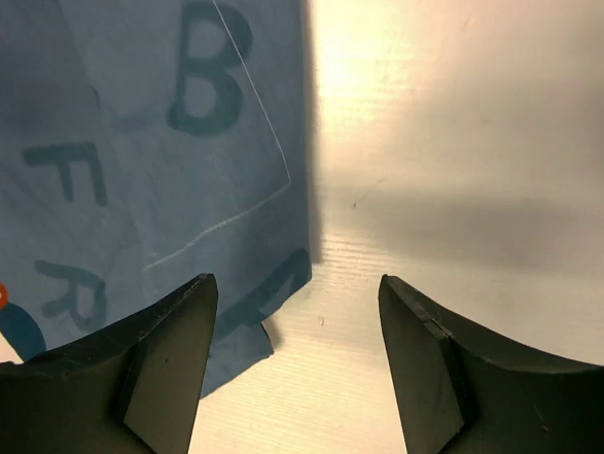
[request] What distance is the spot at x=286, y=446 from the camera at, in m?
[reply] 0.251
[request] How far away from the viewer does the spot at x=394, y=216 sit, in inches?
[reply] 7.5
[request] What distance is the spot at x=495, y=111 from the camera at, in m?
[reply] 0.167
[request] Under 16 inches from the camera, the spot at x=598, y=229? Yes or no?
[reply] Yes
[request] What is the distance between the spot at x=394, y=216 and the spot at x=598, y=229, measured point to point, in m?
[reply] 0.084
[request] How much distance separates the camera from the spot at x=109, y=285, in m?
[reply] 0.251
